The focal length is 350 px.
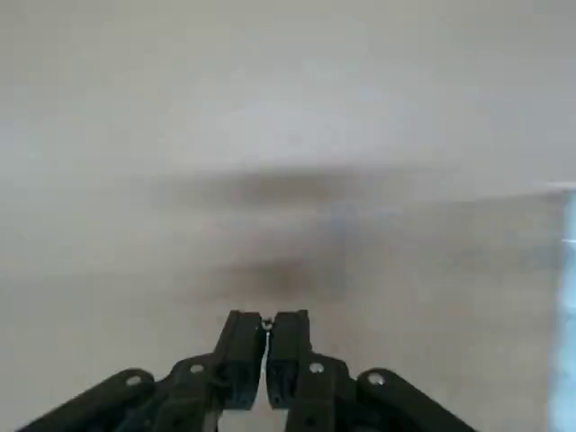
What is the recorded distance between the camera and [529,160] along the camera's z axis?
0.947 feet

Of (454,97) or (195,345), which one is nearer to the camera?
(454,97)

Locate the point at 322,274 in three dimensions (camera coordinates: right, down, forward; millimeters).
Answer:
(28, 48, 305)

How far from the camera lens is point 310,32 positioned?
269 millimetres

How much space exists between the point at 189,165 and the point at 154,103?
5.6cm

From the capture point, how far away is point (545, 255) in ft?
1.00

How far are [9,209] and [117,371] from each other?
17.2cm

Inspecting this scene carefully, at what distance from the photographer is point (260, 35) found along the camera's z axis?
0.883 ft

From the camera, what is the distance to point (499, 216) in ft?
0.97

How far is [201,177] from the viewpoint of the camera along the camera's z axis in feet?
0.95

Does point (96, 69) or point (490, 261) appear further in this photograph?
point (490, 261)

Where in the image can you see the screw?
(267, 320)

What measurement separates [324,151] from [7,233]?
280 mm

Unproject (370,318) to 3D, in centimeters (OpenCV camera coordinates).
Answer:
(7.2, 8.9, 31.3)

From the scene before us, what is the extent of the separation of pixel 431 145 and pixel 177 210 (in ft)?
0.72

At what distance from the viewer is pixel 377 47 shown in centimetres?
27.2

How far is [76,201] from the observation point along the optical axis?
11.50 inches
